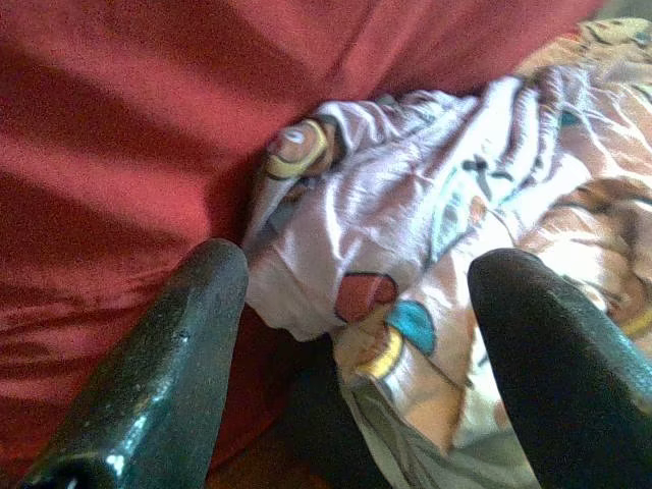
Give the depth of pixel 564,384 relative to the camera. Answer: Approximately 0.067 m
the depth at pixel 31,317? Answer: Approximately 0.259 m
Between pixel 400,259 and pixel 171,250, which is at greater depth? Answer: Pixel 400,259
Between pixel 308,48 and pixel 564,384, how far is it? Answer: Approximately 0.218 m
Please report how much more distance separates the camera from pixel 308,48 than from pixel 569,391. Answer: Approximately 0.167 m
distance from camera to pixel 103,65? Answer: Approximately 0.154 m
